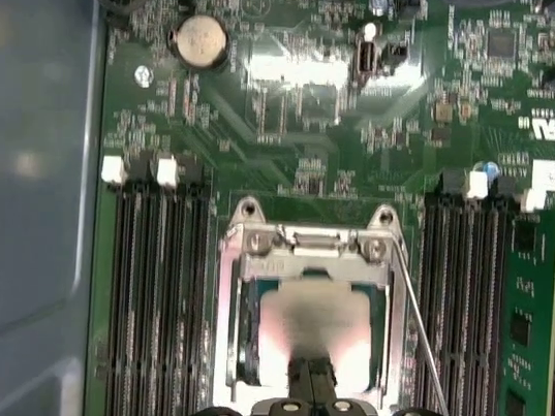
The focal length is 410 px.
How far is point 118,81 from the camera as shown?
16.8 centimetres

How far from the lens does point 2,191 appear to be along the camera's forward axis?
0.382ft

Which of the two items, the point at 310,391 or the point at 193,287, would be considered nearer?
the point at 310,391

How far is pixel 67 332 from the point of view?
0.516 feet

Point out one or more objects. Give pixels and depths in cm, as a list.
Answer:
- motherboard [297, 102]: 16.7 cm
- socket [233, 299]: 16.6 cm

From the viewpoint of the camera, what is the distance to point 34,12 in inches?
4.88

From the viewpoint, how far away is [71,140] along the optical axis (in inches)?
5.98

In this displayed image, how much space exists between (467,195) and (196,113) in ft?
0.361

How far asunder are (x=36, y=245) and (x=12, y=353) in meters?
0.034

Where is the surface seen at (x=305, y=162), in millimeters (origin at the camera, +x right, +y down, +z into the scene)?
(11, -19, 167)

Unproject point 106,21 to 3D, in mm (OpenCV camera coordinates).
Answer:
(-69, -76, 165)

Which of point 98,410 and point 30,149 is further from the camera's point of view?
point 98,410

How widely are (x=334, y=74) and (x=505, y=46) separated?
72 mm

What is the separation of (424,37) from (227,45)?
8.1cm

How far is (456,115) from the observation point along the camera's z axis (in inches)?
6.54

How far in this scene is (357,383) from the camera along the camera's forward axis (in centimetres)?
15.8

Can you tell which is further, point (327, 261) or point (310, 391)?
point (327, 261)

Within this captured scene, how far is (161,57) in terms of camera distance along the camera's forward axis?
16.8cm
